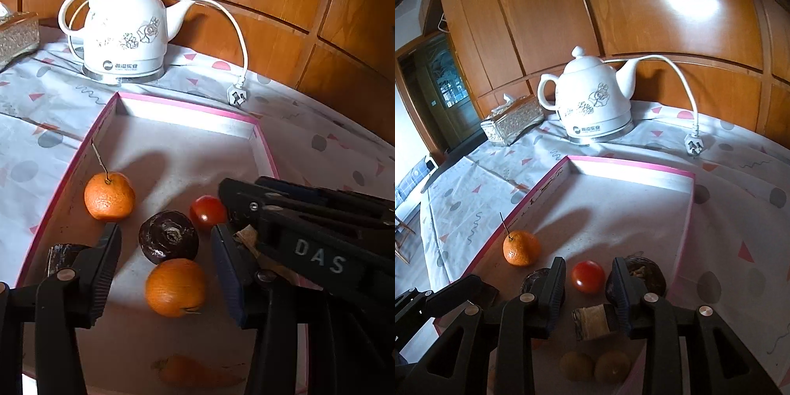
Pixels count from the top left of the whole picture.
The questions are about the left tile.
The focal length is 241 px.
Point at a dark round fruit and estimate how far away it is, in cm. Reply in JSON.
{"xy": [169, 237], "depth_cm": 15.9}
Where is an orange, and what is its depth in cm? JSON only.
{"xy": [176, 286], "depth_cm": 12.0}
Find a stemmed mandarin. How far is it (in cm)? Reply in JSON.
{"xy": [109, 196], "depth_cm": 16.9}
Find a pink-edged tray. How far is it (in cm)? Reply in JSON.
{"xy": [190, 105], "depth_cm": 29.4}
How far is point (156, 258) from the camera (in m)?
0.152
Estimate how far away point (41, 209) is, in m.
0.186
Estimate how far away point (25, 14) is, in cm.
38.7
